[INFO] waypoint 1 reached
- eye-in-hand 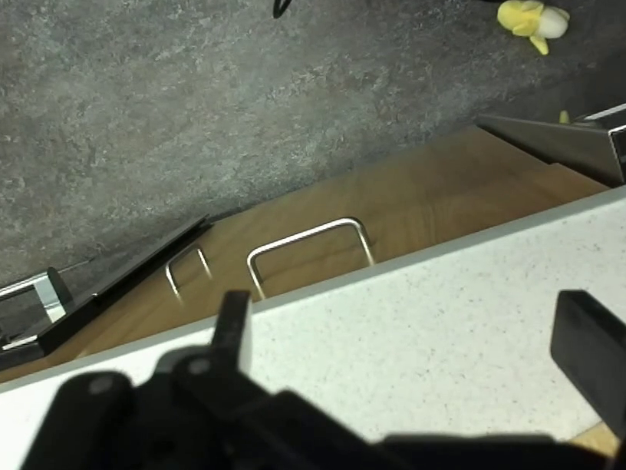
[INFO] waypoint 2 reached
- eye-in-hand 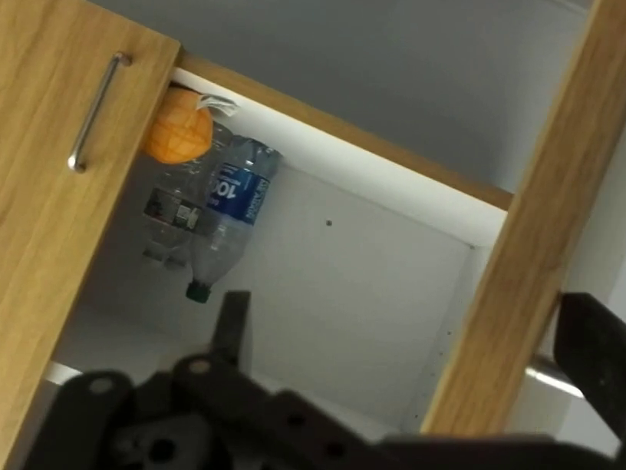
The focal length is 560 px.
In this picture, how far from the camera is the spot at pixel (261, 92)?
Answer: It's roughly 0.493 metres from the lens.
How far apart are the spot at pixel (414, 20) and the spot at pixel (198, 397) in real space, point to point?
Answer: Around 0.835 metres, point to point.
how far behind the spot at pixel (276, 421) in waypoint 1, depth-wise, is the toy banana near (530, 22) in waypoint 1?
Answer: Close to 0.974 metres.
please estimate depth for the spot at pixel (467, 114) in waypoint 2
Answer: The spot at pixel (467, 114) in waypoint 2 sits about 0.850 metres away.
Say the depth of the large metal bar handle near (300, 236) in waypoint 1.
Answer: The camera is 0.490 metres from the large metal bar handle near (300, 236) in waypoint 1.
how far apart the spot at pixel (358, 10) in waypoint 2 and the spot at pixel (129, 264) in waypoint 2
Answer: Looks like 0.496 metres.
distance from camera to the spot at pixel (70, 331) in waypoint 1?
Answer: 0.617 metres or so.
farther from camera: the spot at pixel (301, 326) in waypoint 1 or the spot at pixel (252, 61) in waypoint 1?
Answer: The spot at pixel (252, 61) in waypoint 1, it's more distant.
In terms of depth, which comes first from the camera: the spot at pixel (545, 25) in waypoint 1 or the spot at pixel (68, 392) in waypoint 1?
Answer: The spot at pixel (68, 392) in waypoint 1 is nearer the lens.
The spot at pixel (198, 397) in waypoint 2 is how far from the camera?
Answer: Estimated at 0.105 metres.
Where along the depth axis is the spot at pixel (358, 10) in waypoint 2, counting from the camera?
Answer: 0.839 metres from the camera.
